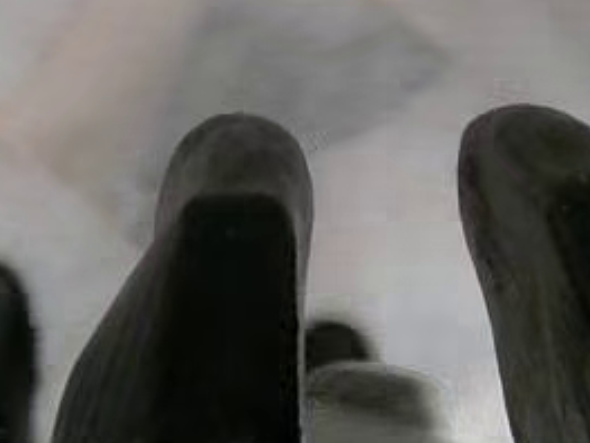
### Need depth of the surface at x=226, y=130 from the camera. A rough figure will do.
Close to 4 inches.

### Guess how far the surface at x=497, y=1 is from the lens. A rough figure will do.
Close to 25 inches.

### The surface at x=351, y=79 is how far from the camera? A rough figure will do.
Its depth is about 25 inches.

